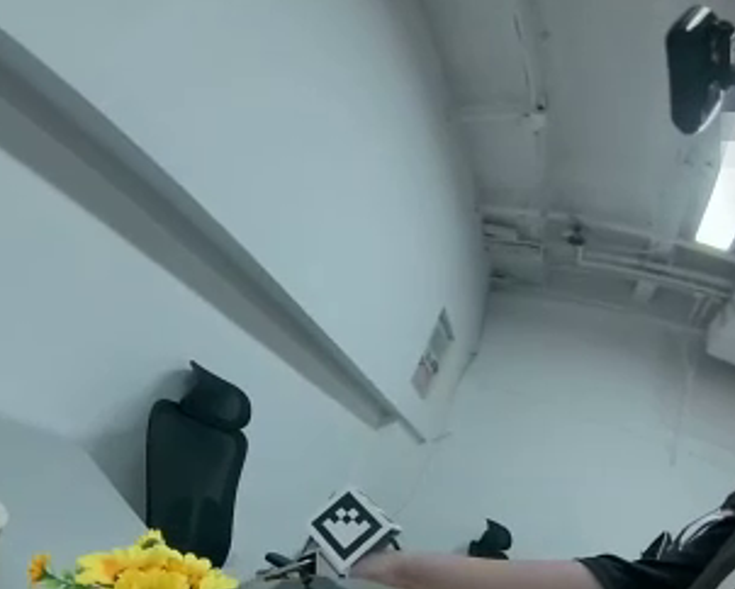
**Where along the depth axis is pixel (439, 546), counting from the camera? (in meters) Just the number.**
2.216

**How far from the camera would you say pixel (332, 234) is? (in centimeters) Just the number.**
137.4

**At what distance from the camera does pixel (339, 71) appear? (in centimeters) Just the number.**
130.2

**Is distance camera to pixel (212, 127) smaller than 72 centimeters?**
nope

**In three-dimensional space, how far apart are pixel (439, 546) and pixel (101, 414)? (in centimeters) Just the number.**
241.0

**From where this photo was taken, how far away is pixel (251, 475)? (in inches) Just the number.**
53.4

